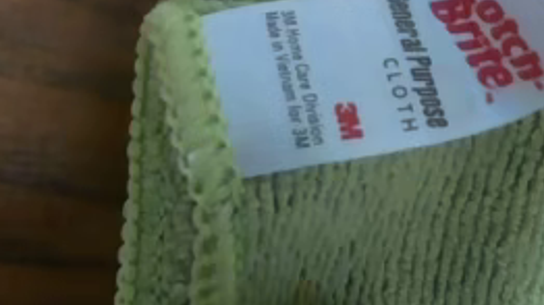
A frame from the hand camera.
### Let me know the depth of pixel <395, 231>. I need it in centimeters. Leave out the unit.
9.4

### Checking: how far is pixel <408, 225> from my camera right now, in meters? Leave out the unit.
0.095

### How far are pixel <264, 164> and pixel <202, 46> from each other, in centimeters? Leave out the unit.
1.6

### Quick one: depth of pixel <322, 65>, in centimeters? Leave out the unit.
8.4

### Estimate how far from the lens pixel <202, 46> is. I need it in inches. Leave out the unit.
3.3

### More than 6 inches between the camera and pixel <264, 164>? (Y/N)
N

